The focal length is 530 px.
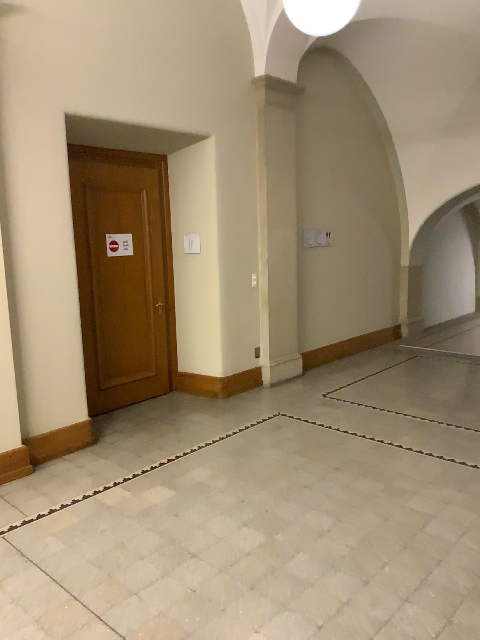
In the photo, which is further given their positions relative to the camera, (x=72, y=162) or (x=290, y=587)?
(x=72, y=162)

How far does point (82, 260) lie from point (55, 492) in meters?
2.14

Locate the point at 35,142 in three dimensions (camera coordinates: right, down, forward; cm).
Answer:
(-149, -124, 387)

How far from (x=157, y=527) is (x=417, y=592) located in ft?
4.78

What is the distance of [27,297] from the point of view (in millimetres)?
3928

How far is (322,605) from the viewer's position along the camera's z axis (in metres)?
2.44

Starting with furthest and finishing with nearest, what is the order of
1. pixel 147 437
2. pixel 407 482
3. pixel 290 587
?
pixel 147 437, pixel 407 482, pixel 290 587

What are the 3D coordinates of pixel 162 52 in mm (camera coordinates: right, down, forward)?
(-676, -2303, 4684)

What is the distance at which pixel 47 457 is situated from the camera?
13.4ft

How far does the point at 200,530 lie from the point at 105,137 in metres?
3.37

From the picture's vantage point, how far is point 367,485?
3.55 metres

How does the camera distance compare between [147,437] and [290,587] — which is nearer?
[290,587]

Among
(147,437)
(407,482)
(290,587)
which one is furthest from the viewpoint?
(147,437)

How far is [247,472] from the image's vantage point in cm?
380

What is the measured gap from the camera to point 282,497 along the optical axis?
342 centimetres

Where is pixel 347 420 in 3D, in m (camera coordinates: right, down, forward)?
(0.98, 0.97, 4.78)

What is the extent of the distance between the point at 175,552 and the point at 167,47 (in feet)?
13.5

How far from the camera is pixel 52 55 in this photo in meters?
3.91

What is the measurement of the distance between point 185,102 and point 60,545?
3.77 meters

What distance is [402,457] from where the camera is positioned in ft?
12.9

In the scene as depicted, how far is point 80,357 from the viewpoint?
4375 mm

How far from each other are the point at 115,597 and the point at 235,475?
1381mm

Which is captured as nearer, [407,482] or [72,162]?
[407,482]
